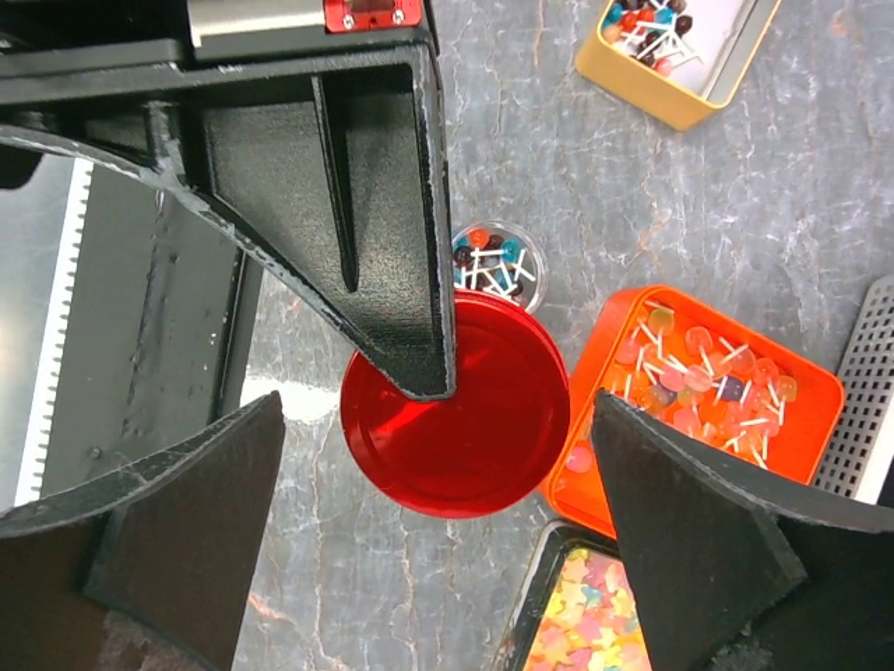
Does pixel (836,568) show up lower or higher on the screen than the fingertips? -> Lower.
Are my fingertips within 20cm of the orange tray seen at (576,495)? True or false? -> False.
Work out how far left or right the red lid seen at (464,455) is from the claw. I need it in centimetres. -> 0.7 to the right
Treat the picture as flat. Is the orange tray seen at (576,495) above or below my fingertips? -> Below.
